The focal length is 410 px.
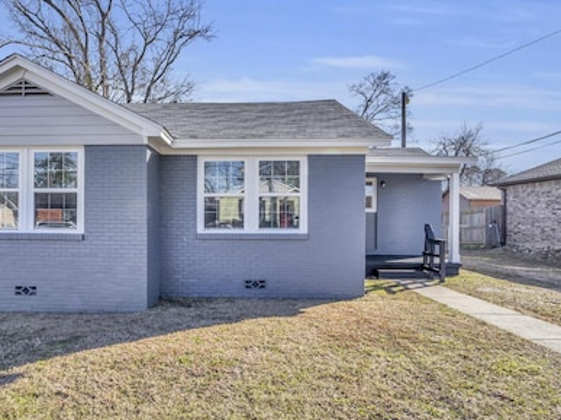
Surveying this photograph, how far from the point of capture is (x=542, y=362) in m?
5.25

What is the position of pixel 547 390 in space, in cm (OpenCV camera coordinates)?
(256, 178, 443)

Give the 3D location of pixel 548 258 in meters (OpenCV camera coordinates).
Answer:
(10.82, 2.04, 18.74)

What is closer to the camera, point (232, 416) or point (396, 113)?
point (232, 416)

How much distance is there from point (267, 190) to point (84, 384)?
5.24 metres

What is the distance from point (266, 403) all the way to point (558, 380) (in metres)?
3.16

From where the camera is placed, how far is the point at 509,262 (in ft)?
55.1

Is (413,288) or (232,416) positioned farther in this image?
(413,288)

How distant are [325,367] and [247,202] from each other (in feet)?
13.9

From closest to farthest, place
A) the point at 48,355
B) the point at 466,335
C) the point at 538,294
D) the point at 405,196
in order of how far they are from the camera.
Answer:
the point at 48,355 → the point at 466,335 → the point at 538,294 → the point at 405,196

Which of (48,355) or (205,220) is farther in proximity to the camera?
(205,220)

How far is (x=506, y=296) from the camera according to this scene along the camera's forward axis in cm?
947

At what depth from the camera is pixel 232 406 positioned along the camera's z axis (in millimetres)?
3622

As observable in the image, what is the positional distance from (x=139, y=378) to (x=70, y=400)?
739mm

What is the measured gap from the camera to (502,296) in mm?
9439

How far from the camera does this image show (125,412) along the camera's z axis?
339 centimetres

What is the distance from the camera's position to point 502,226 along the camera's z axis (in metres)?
23.0

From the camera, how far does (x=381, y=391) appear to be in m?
4.15

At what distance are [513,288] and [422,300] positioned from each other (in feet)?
10.4

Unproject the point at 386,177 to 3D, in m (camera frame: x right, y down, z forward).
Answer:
(3.10, -0.98, 13.18)

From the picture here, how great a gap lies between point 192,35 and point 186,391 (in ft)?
86.3

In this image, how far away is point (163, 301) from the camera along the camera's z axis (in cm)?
772

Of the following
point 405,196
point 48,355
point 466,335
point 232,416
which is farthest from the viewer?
point 405,196
